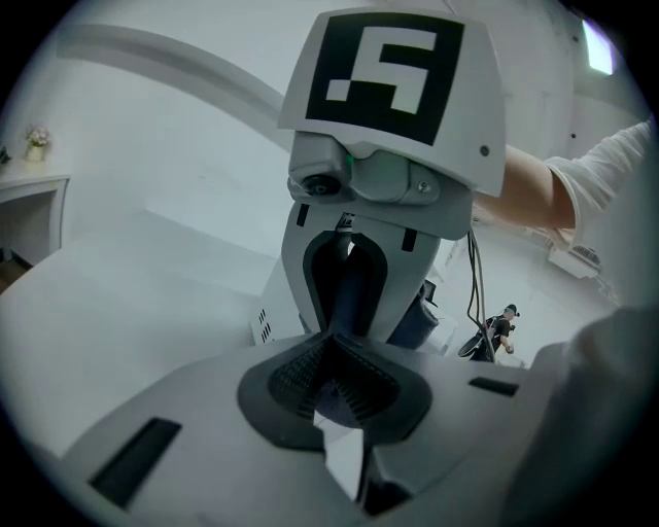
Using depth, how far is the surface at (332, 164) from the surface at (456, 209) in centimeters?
7.6 centimeters
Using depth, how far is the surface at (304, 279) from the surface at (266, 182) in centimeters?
79.9 centimeters
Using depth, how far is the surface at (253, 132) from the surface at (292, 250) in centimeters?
83.7 centimeters
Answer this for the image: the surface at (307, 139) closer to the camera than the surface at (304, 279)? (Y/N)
Y
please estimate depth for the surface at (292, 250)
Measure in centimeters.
11.9 centimeters
